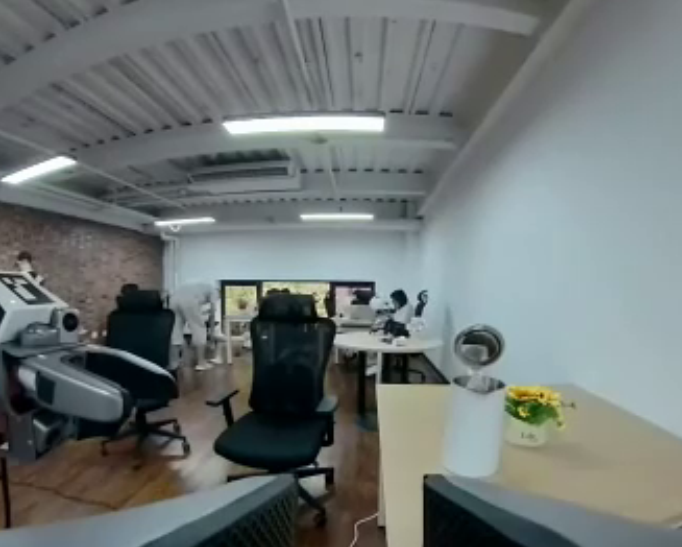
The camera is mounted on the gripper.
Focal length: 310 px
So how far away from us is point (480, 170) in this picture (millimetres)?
about 2899 mm

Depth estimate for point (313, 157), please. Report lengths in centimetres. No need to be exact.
about 462 cm

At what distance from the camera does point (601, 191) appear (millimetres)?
about 1209 mm

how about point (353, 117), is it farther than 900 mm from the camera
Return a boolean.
true

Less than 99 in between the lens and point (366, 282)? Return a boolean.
false

